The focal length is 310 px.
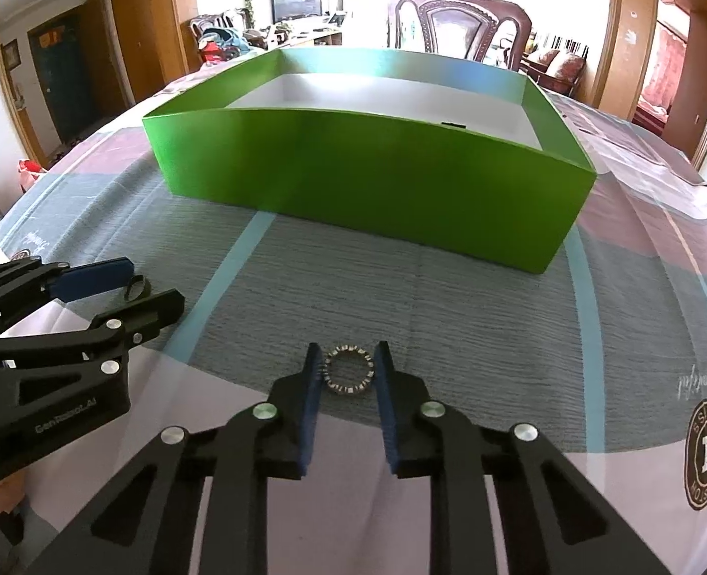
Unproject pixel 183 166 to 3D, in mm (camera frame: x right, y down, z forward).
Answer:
(-118, -83, 178)

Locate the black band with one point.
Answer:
[136, 289]

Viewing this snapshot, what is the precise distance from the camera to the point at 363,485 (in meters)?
0.099

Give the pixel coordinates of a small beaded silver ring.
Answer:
(348, 369)

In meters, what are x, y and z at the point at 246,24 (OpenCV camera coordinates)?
(-1.275, -3.137, 2.498)

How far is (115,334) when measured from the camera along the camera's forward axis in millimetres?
91

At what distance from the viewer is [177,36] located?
1.860 meters

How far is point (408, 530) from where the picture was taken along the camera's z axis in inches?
3.42

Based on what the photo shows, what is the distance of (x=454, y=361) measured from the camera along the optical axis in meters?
0.130

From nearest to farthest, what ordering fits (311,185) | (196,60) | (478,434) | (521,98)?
(478,434)
(311,185)
(521,98)
(196,60)

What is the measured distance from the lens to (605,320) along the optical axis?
137 mm

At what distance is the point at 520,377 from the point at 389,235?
104 mm

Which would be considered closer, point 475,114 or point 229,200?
point 229,200

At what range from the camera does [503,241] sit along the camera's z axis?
0.147 meters

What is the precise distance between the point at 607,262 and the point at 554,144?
91 mm

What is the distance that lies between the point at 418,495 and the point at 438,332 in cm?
7.4

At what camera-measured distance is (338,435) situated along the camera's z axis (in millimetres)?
111

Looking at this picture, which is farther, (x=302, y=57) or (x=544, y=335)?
(x=302, y=57)

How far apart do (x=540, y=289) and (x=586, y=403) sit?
0.069 meters
